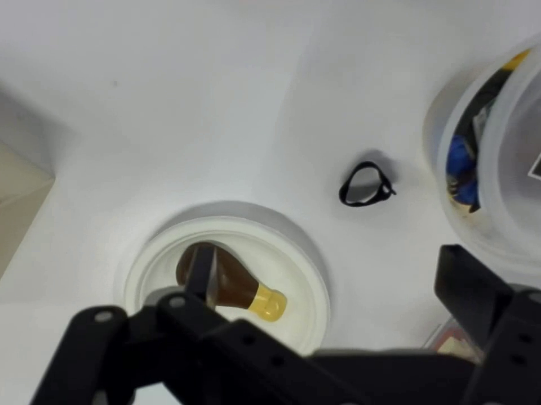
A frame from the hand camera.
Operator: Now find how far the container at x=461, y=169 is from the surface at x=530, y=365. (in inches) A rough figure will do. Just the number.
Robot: 6
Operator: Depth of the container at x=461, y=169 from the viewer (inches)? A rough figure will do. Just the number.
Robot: 8
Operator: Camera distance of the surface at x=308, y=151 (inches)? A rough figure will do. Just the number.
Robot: 11
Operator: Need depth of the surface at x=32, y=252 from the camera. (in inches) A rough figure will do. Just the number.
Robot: 12
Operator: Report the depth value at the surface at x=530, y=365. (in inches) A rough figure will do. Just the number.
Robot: 3
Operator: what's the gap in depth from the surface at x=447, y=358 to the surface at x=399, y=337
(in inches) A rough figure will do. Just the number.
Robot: 9
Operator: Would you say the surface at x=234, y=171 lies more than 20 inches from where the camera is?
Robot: no
